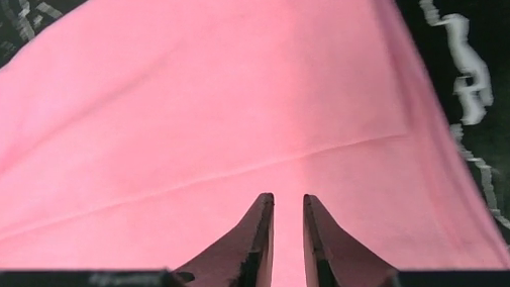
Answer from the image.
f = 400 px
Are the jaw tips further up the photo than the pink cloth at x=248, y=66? No.
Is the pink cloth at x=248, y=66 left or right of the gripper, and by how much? Left by 2.1 centimeters.
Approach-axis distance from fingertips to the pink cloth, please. 9.3 centimeters.
